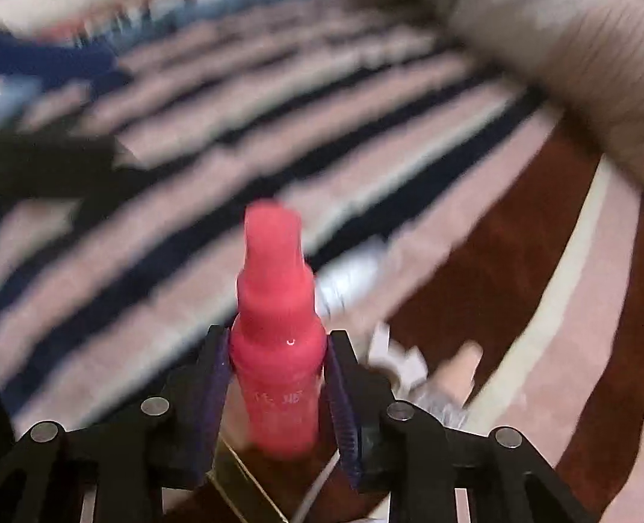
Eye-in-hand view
### the depth at the point at <500, 174>? (Unit: mm) Format: JSON
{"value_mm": 305}

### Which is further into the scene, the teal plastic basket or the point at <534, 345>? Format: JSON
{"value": null}

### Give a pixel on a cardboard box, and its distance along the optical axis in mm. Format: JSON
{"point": null, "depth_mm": null}

